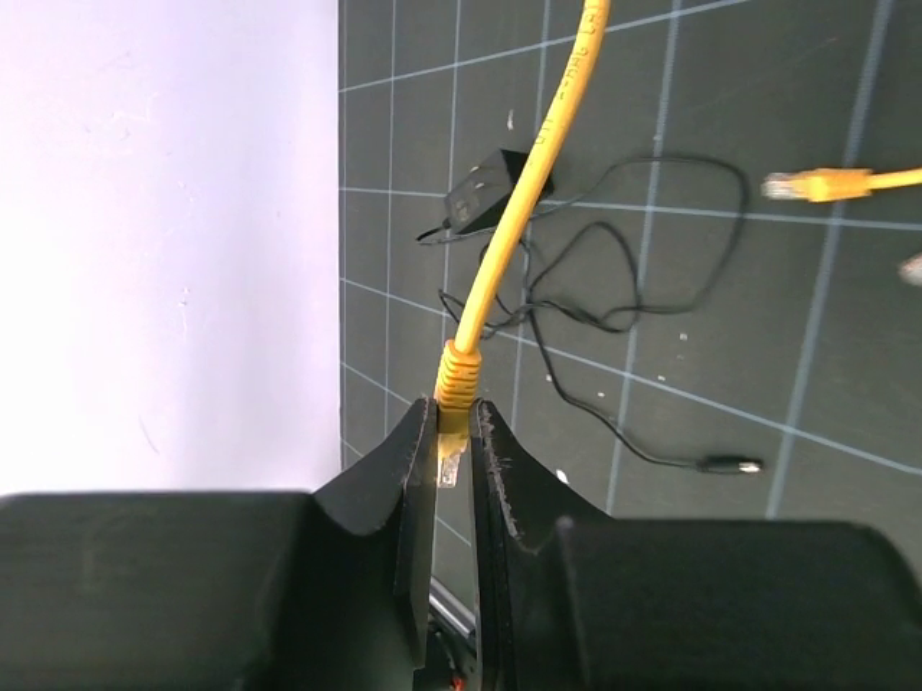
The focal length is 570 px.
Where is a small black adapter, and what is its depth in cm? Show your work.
Position in the image: (476, 205)
Endpoints: (460, 234), (499, 150)
Size in pixels = √((499 − 460)² + (234 − 150)²) = 93 px
Actual size ≈ 6.8 cm
Depth = focal length × actual size ÷ size in pixels = 570 × 6.8 ÷ 93 = 41.7 cm
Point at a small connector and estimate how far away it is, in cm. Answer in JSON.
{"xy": [817, 186], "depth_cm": 26.2}
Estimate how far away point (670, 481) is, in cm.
35.8
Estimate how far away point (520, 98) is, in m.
0.42
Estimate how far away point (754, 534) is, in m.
0.03
